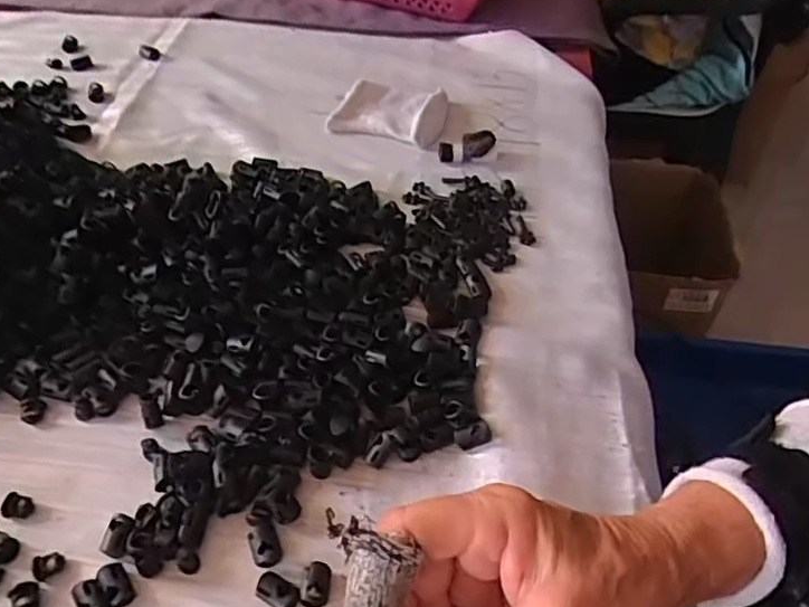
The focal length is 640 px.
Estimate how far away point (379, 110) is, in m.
0.545
